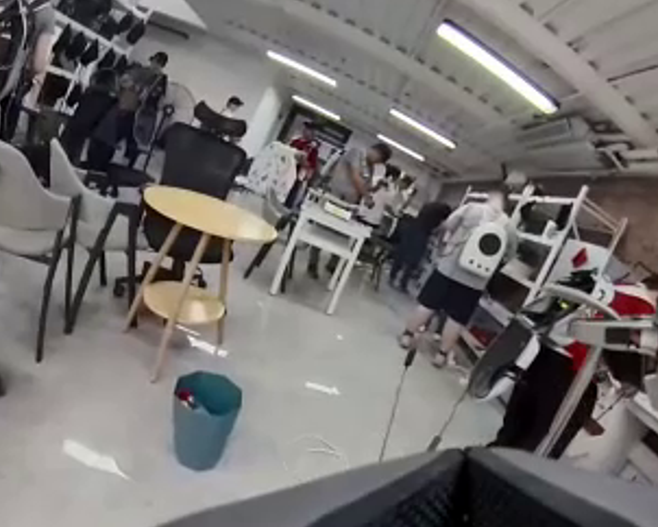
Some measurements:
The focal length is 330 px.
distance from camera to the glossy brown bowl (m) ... not in frame
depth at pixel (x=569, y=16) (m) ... 1.6
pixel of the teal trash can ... (x=208, y=419)
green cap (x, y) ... no green cap in view
